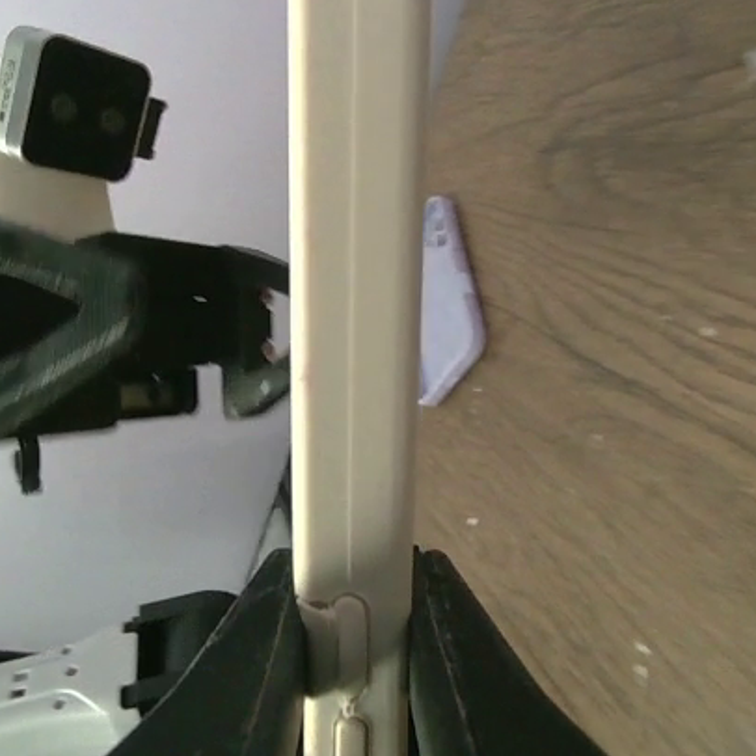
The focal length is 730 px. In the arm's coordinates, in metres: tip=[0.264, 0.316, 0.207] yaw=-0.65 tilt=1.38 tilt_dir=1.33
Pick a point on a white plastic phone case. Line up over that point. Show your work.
White plastic phone case: at (453, 326)
Spot straight below the gripper: right of the image
Error right in the image ≈ -0.219 m
Error up in the image ≈ 0.271 m
Image right, in the arm's axes = (cos(yaw), sin(yaw)) = (cos(-0.65), sin(-0.65)) = (0.796, -0.605)
Image up, in the arm's axes = (-sin(yaw), cos(yaw)) = (0.605, 0.796)
Move = error right × image right + error up × image up = -0.219 × (0.796, -0.605) + 0.271 × (0.605, 0.796) = (-0.010, 0.348) m
Target = tip + move = (0.264, 0.316) + (-0.010, 0.348) = (0.254, 0.664) m
Distance to move = √((-0.010)² + 0.348²) = 0.348 m
Lined up before moving (within 0.02 m)? 0.348 ≥ 0.02, so no
